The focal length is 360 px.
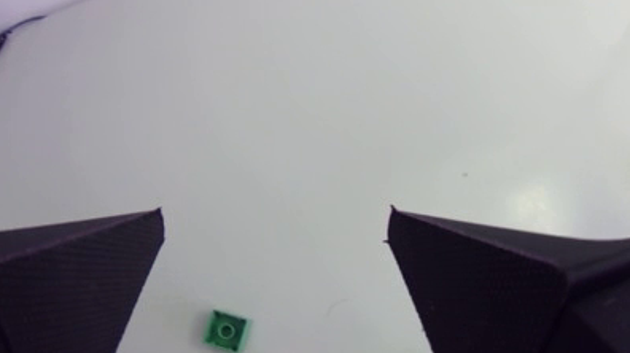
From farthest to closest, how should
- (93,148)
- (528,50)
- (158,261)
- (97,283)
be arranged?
(528,50) > (93,148) > (158,261) > (97,283)

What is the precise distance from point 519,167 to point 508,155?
0.062 feet

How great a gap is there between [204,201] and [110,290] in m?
0.275

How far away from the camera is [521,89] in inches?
15.06

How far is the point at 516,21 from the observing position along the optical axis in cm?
43.1

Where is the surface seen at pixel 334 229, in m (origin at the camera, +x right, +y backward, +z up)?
(0.019, -0.329, -0.049)

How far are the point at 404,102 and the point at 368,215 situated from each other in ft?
0.441

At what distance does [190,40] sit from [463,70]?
1.164 ft

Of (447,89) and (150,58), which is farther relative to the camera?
(150,58)

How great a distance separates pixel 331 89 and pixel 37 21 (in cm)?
59.6

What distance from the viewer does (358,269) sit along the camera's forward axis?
0.313 m

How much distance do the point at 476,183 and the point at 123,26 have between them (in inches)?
20.77

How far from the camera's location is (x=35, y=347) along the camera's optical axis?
0.152 ft

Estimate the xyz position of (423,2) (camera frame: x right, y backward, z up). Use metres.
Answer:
(0.159, -0.449, 0.236)

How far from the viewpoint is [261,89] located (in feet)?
1.303

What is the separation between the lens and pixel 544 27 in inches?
16.77

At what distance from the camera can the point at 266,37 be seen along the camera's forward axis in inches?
17.00

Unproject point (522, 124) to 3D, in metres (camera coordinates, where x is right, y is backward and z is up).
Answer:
(0.240, -0.364, 0.050)

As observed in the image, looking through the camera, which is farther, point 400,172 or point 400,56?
point 400,56

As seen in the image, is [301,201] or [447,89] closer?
[301,201]

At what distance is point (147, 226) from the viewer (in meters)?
0.097

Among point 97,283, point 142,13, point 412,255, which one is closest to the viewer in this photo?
point 97,283

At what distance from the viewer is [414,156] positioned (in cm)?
35.5
